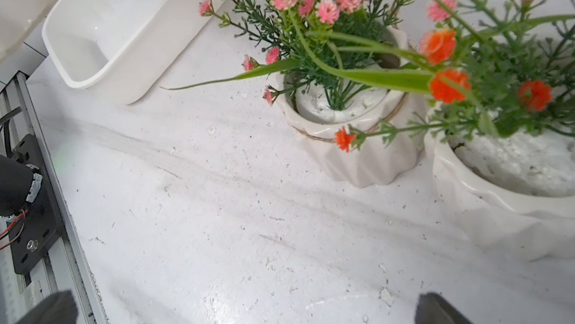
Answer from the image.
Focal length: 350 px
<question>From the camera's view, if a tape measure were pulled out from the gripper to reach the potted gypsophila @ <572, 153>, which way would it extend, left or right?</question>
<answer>Right.</answer>
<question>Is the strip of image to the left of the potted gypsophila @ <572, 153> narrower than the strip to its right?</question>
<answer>No.</answer>
